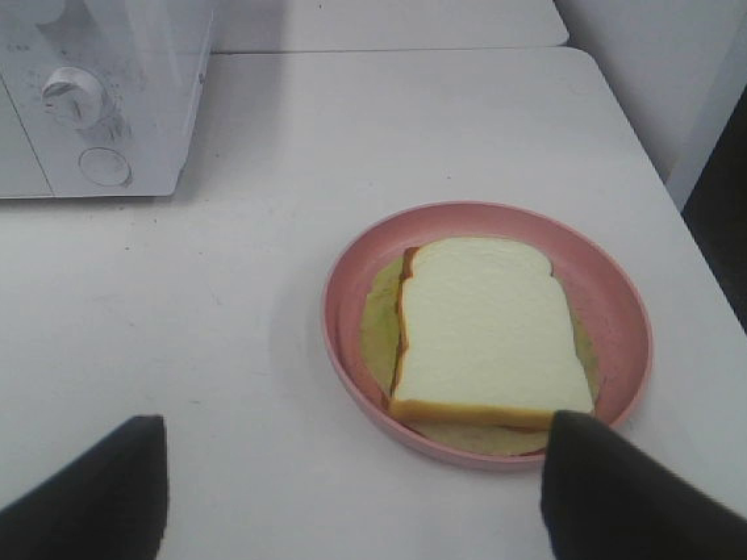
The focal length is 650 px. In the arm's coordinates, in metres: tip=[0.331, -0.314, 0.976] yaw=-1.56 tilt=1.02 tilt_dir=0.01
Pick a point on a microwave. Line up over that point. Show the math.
Microwave: pixel (15, 107)
Spot straight below the gripper: below the image
Offset right in the image ~ -0.226 m
Offset up in the image ~ 0.330 m
Image right, in the arm's axes = (cos(yaw), sin(yaw)) = (cos(-1.56), sin(-1.56)) = (0.011, -1.000)
Image up, in the arm's axes = (-sin(yaw), cos(yaw)) = (1.000, 0.011)
Move = offset right * image right + offset up * image up = -0.226 * (0.011, -1.000) + 0.330 * (1.000, 0.011) = (0.328, 0.230) m
Target = tip + move = (0.331, -0.314) + (0.328, 0.230) = (0.659, -0.084) m
Distance to move = sqrt(0.328**2 + 0.230**2) = 0.401 m
Lined up to begin with (within 0.02 m)? 0.401 >= 0.02, so no
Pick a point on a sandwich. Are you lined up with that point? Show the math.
Sandwich: pixel (489, 329)
Spot straight below the gripper: below the image
Offset right in the image ~ 0.084 m
Offset up in the image ~ 0.166 m
Image right, in the arm's axes = (cos(yaw), sin(yaw)) = (cos(-1.56), sin(-1.56)) = (0.011, -1.000)
Image up, in the arm's axes = (-sin(yaw), cos(yaw)) = (1.000, 0.011)
Move = offset right * image right + offset up * image up = 0.084 * (0.011, -1.000) + 0.166 * (1.000, 0.011) = (0.167, -0.082) m
Target = tip + move = (0.331, -0.314) + (0.167, -0.082) = (0.498, -0.396) m
Distance to move = sqrt(0.167**2 + (-0.082)**2) = 0.186 m
Lined up (within 0.02 m)? 0.186 >= 0.02, so no
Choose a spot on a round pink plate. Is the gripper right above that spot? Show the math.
Round pink plate: pixel (622, 304)
Spot straight below the gripper: below the image
Offset right in the image ~ 0.183 m
Offset up in the image ~ 0.208 m
Image right, in the arm's axes = (cos(yaw), sin(yaw)) = (cos(-1.56), sin(-1.56)) = (0.011, -1.000)
Image up, in the arm's axes = (-sin(yaw), cos(yaw)) = (1.000, 0.011)
Move = offset right * image right + offset up * image up = 0.183 * (0.011, -1.000) + 0.208 * (1.000, 0.011) = (0.210, -0.181) m
Target = tip + move = (0.331, -0.314) + (0.210, -0.181) = (0.541, -0.495) m
Distance to move = sqrt(0.210**2 + (-0.181)**2) = 0.277 m
Lined up (within 0.02 m)? 0.277 >= 0.02, so no
